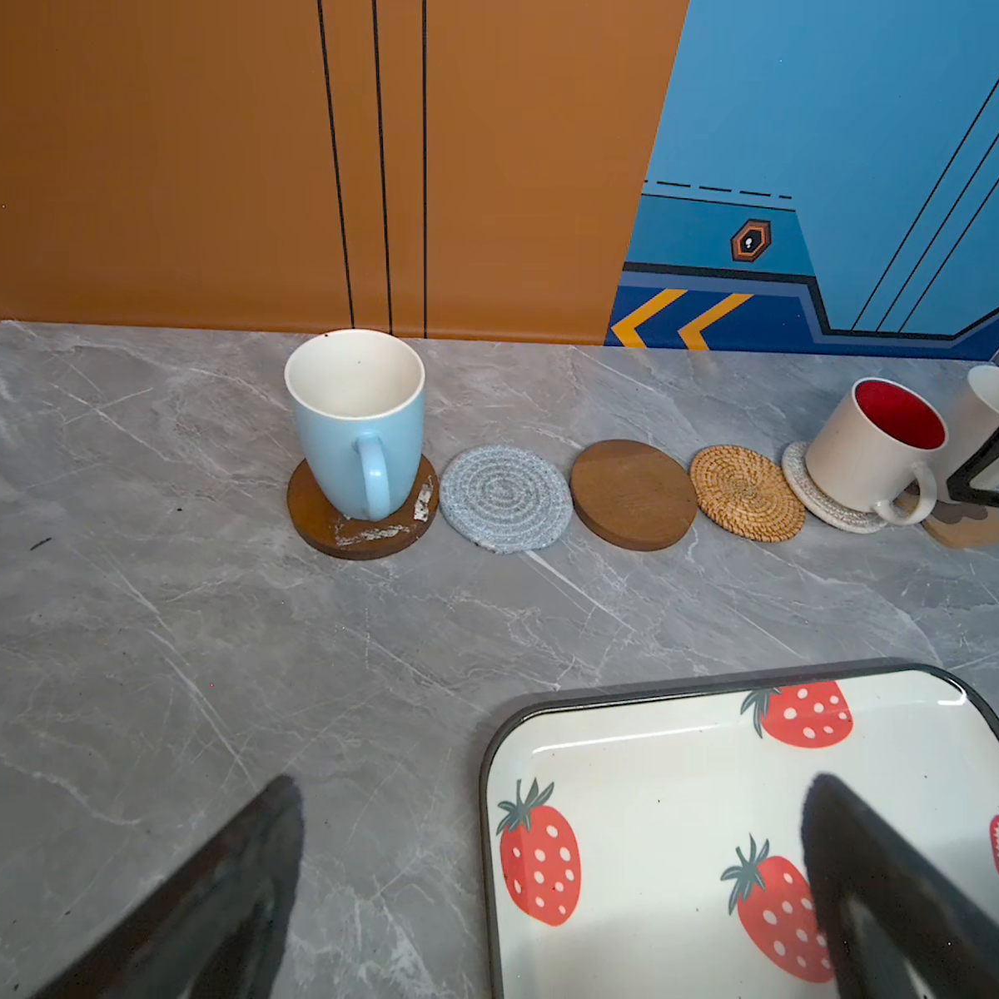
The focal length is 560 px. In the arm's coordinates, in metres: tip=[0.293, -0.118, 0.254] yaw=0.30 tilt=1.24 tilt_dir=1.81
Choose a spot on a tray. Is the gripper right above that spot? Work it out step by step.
Tray: pixel (644, 792)
Spot straight below the gripper: (457, 977)
Offset right in the image: about 0.100 m
Offset up in the image: about 0.078 m
Image right, in the arm's axes = (cos(yaw), sin(yaw)) = (cos(0.30), sin(0.30)) = (0.955, 0.296)
Image up, in the arm's axes = (-sin(yaw), cos(yaw)) = (-0.296, 0.955)
Move = offset right * image right + offset up * image up = 0.100 * (0.955, 0.296) + 0.078 * (-0.296, 0.955) = (0.072, 0.104) m
New position = tip + move = (0.293, -0.118) + (0.072, 0.104) = (0.365, -0.014) m
Length of the move = sqrt(0.072^2 + 0.104^2) = 0.126 m
Lined up (within 0.02 m)? 0.126 >= 0.02, so no
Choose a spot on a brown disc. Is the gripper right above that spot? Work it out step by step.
Brown disc: pixel (633, 494)
Spot straight below the gripper: (457, 977)
Offset right in the image: about 0.113 m
Offset up in the image: about 0.294 m
Image right, in the arm's axes = (cos(yaw), sin(yaw)) = (cos(0.30), sin(0.30)) = (0.955, 0.296)
Image up, in the arm's axes = (-sin(yaw), cos(yaw)) = (-0.296, 0.955)
Move = offset right * image right + offset up * image up = 0.113 * (0.955, 0.296) + 0.294 * (-0.296, 0.955) = (0.021, 0.314) m
New position = tip + move = (0.293, -0.118) + (0.021, 0.314) = (0.314, 0.196) m
Length of the move = sqrt(0.021^2 + 0.314^2) = 0.315 m
Lined up (within 0.02 m)? 0.315 >= 0.02, so no
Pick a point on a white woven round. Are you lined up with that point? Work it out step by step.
White woven round: pixel (505, 494)
Spot straight below the gripper: (457, 977)
Offset right in the image: about 0.006 m
Offset up in the image: about 0.282 m
Image right, in the arm's axes = (cos(yaw), sin(yaw)) = (cos(0.30), sin(0.30)) = (0.955, 0.296)
Image up, in the arm's axes = (-sin(yaw), cos(yaw)) = (-0.296, 0.955)
Move = offset right * image right + offset up * image up = 0.006 * (0.955, 0.296) + 0.282 * (-0.296, 0.955) = (-0.078, 0.271) m
New position = tip + move = (0.293, -0.118) + (-0.078, 0.271) = (0.215, 0.153) m
Length of the move = sqrt((-0.078)^2 + 0.271^2) = 0.282 m
Lined up (within 0.02 m)? 0.282 >= 0.02, so no
